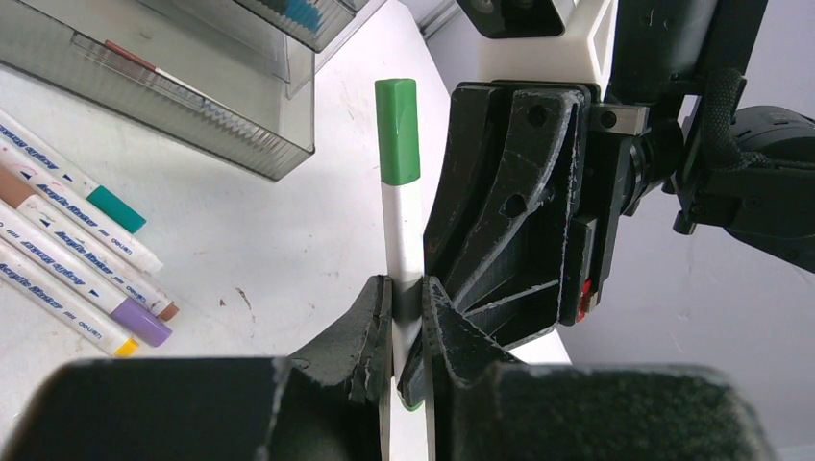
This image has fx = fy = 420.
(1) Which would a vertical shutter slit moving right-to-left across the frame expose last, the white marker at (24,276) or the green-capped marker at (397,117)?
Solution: the white marker
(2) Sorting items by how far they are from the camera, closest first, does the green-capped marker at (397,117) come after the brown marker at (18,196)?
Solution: no
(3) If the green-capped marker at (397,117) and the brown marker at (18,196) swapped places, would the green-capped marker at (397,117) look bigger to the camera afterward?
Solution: no
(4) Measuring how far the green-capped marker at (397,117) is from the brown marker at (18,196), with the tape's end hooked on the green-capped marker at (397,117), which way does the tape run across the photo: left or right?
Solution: left
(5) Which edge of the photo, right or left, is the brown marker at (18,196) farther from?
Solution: right
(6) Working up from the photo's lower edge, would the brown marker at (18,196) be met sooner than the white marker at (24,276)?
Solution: no
